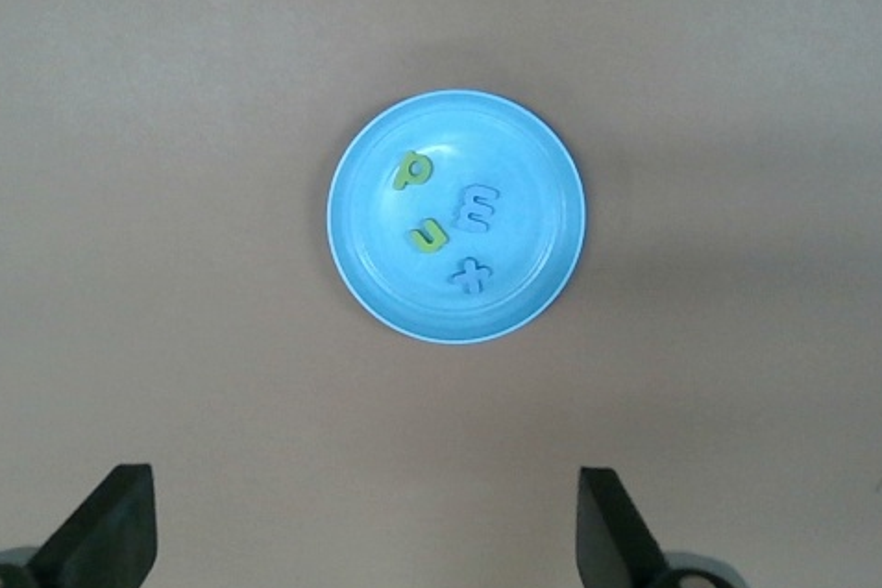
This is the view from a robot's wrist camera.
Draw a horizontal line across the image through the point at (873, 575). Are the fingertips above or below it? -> above
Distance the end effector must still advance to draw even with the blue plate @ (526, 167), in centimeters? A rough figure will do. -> 41 centimeters
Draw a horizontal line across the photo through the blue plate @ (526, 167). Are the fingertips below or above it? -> below
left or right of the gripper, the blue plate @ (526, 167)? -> right
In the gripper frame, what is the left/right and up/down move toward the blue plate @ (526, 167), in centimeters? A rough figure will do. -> right: 10 centimeters / up: 8 centimeters
